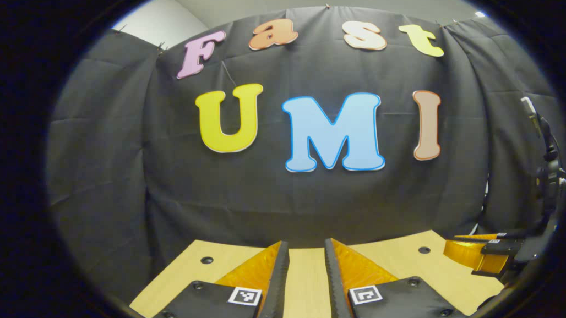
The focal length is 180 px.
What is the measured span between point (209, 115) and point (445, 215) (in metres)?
1.303

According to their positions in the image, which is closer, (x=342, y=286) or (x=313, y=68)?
(x=342, y=286)

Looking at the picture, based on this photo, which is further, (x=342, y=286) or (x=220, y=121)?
(x=220, y=121)

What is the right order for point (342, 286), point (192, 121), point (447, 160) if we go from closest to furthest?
point (342, 286) → point (447, 160) → point (192, 121)

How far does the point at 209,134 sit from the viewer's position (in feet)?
2.578

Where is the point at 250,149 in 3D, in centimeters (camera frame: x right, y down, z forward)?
(-14.5, -4.9, 76.8)

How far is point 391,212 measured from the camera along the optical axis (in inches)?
25.51

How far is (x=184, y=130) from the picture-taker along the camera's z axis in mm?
818

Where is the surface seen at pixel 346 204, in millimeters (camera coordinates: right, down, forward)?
(266, 220, 693)

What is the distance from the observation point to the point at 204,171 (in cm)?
79.9

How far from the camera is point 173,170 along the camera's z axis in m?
0.827

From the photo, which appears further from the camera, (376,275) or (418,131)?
(418,131)

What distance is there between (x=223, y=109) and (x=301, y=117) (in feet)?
1.224

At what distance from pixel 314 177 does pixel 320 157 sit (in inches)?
3.93

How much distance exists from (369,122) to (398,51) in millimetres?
524

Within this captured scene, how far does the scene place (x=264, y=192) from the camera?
749mm

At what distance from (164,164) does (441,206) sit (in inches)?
57.80

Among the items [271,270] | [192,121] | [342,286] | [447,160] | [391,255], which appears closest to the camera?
[342,286]

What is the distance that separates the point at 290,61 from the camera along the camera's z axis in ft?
2.343

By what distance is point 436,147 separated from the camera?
56.2 centimetres

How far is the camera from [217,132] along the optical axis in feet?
2.558

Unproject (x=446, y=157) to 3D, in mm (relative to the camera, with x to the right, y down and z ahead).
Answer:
(754, -23, 563)

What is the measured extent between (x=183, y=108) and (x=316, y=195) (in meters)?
0.856
